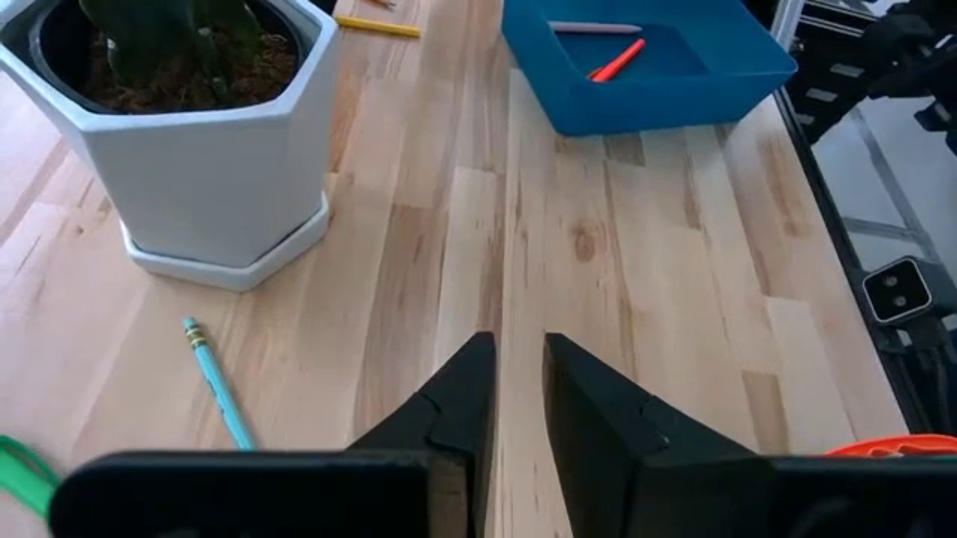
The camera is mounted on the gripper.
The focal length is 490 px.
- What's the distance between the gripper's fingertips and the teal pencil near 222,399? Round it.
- Around 23 cm
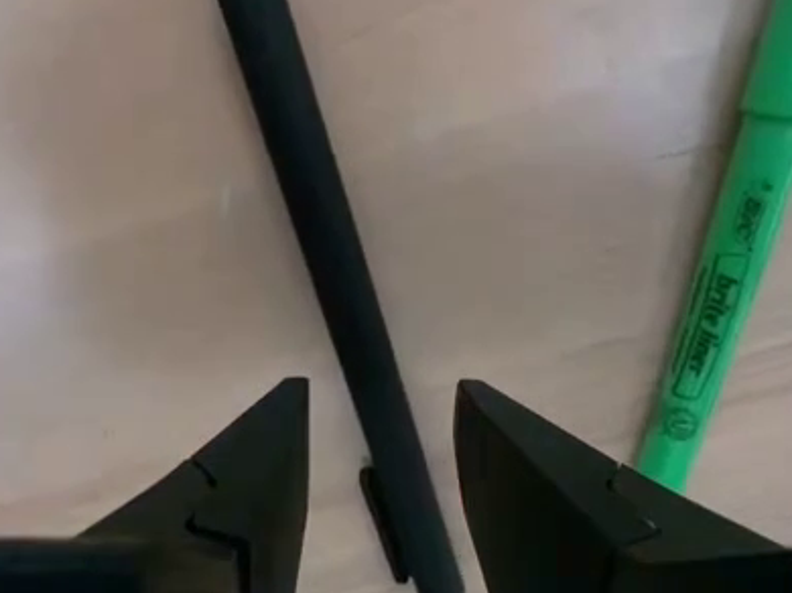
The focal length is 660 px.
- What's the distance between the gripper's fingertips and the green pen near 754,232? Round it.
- Around 6 cm
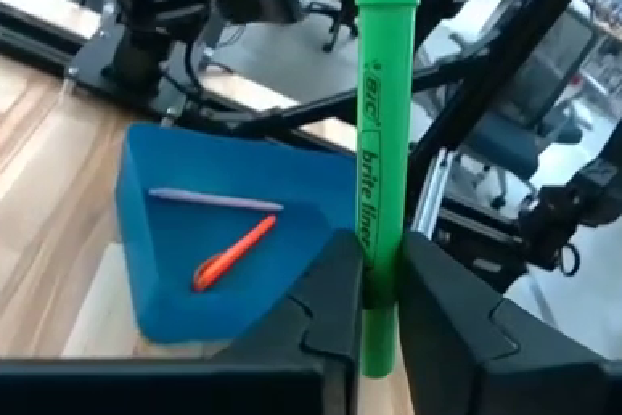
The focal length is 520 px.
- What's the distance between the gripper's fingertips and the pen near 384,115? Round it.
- Around 3 cm
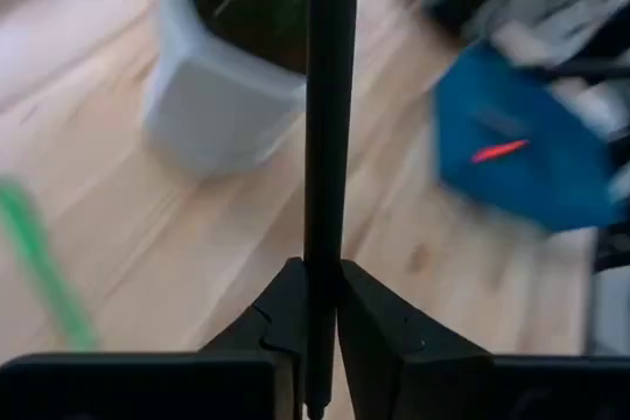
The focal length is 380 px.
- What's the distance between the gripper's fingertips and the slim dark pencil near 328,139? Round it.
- Around 4 cm
